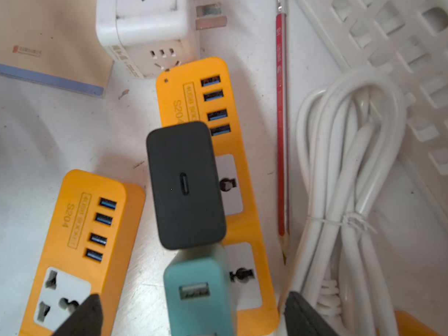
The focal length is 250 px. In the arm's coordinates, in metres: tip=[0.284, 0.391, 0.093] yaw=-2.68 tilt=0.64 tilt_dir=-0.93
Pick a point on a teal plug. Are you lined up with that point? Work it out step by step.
Teal plug: pixel (201, 309)
Spot straight below the gripper: (197, 302)
Offset right in the image: about 0.001 m
Offset up in the image: about -0.003 m
Image right, in the arm's axes = (cos(yaw), sin(yaw)) = (cos(-2.68), sin(-2.68)) = (-0.895, -0.445)
Image up, in the arm's axes = (-sin(yaw), cos(yaw)) = (0.445, -0.895)
Move = offset right * image right + offset up * image up = 0.001 * (-0.895, -0.445) + (-0.003) * (0.445, -0.895) = (-0.002, 0.002) m
Goal = tip + move = (0.284, 0.391) + (-0.002, 0.002) = (0.282, 0.393) m
Length of the move = sqrt((-0.002)^2 + 0.002^2) = 0.003 m
Lined up (within 0.02 m)? 0.003 < 0.02, so yes
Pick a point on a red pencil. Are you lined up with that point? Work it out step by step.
Red pencil: pixel (280, 110)
Spot straight below the gripper: (197, 302)
Offset right in the image: about 0.050 m
Offset up in the image: about 0.101 m
Image right, in the arm's axes = (cos(yaw), sin(yaw)) = (cos(-2.68), sin(-2.68)) = (-0.895, -0.445)
Image up, in the arm's axes = (-sin(yaw), cos(yaw)) = (0.445, -0.895)
Move = offset right * image right + offset up * image up = 0.050 * (-0.895, -0.445) + 0.101 * (0.445, -0.895) = (0.000, -0.113) m
Goal = tip + move = (0.284, 0.391) + (0.000, -0.113) = (0.284, 0.278) m
Length of the move = sqrt(0.000^2 + (-0.113)^2) = 0.113 m
Lined up (within 0.02 m)? 0.113 >= 0.02, so no
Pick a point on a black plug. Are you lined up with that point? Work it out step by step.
Black plug: pixel (186, 183)
Spot straight below the gripper: (197, 302)
Offset right in the image: about -0.005 m
Offset up in the image: about 0.045 m
Image right, in the arm's axes = (cos(yaw), sin(yaw)) = (cos(-2.68), sin(-2.68)) = (-0.895, -0.445)
Image up, in the arm's axes = (-sin(yaw), cos(yaw)) = (0.445, -0.895)
Move = offset right * image right + offset up * image up = -0.005 * (-0.895, -0.445) + 0.045 * (0.445, -0.895) = (0.025, -0.038) m
Goal = tip + move = (0.284, 0.391) + (0.025, -0.038) = (0.309, 0.353) m
Length of the move = sqrt(0.025^2 + (-0.038)^2) = 0.045 m
Lined up (within 0.02 m)? 0.045 >= 0.02, so no
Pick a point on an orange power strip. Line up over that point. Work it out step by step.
Orange power strip: pixel (189, 99)
Spot straight below the gripper: (197, 302)
Offset right in the image: about -0.012 m
Offset up in the image: about 0.100 m
Image right, in the arm's axes = (cos(yaw), sin(yaw)) = (cos(-2.68), sin(-2.68)) = (-0.895, -0.445)
Image up, in the arm's axes = (-sin(yaw), cos(yaw)) = (0.445, -0.895)
Move = offset right * image right + offset up * image up = -0.012 * (-0.895, -0.445) + 0.100 * (0.445, -0.895) = (0.055, -0.084) m
Goal = tip + move = (0.284, 0.391) + (0.055, -0.084) = (0.339, 0.307) m
Length of the move = sqrt(0.055^2 + (-0.084)^2) = 0.100 m
Lined up before moving (within 0.02 m)? 0.100 >= 0.02, so no
